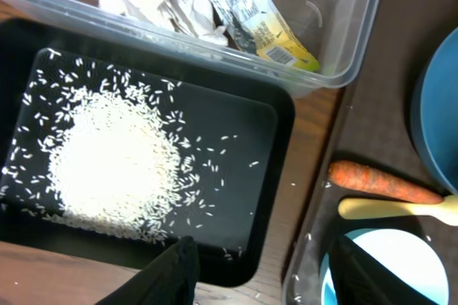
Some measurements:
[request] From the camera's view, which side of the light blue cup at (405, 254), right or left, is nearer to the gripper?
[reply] left
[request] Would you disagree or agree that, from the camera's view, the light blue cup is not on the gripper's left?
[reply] agree
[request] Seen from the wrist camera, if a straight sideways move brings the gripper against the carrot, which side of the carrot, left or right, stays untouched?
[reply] right
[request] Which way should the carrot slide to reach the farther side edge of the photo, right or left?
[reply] left
